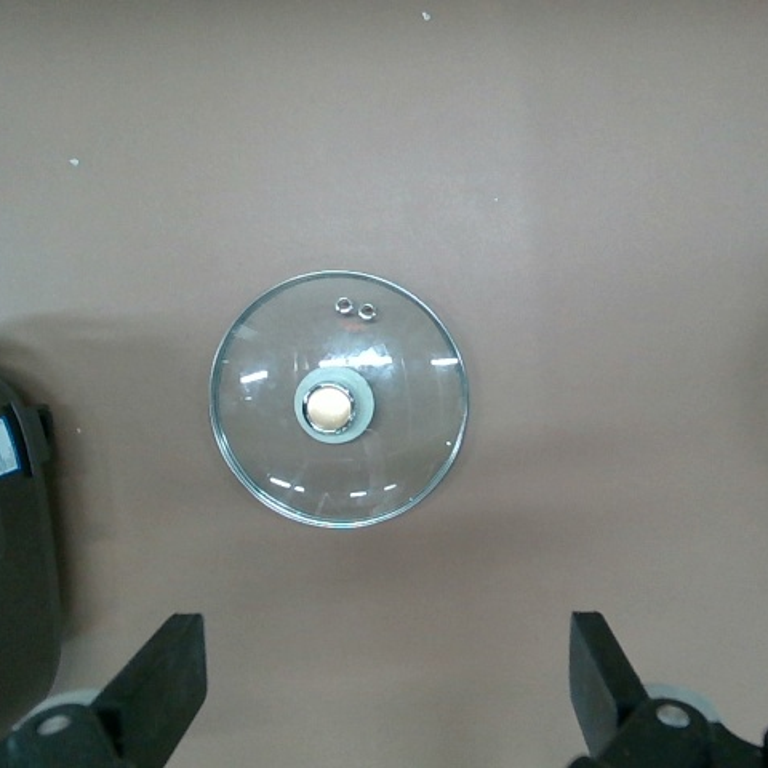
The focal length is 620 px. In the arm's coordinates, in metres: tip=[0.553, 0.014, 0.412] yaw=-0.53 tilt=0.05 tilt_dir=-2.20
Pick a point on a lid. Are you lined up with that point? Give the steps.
Lid: at (340, 376)
Where the gripper would land: (420, 395)
Error right in the image ~ -0.071 m
Error up in the image ~ 0.021 m
Image right, in the arm's axes = (cos(yaw), sin(yaw)) = (cos(-0.53), sin(-0.53)) = (0.863, -0.506)
Image up, in the arm's axes = (-sin(yaw), cos(yaw)) = (0.506, 0.863)
Move = error right * image right + error up * image up = -0.071 * (0.863, -0.506) + 0.021 * (0.506, 0.863) = (-0.051, 0.054) m
Target = tip + move = (0.553, 0.014) + (-0.051, 0.054) = (0.502, 0.068) m
Length of the move = sqrt((-0.051)**2 + 0.054**2) = 0.074 m
Lined up (within 0.02 m)? 0.074 >= 0.02, so no
